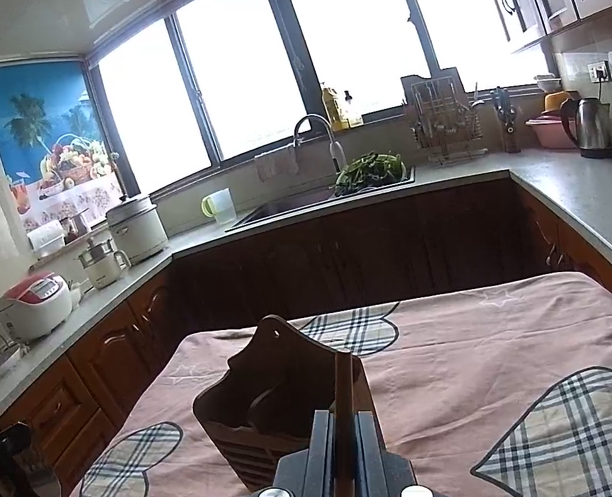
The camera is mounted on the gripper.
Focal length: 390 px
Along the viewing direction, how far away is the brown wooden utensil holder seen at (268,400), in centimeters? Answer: About 30.1 cm from the camera.
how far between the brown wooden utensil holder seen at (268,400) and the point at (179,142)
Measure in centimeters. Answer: Best guess: 233.9 cm.
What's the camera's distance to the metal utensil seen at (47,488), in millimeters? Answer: 202 mm, roughly.
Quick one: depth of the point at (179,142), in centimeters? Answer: That's 234.8 cm.
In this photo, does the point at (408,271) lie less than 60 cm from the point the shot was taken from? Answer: No
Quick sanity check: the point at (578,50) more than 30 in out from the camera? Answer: Yes
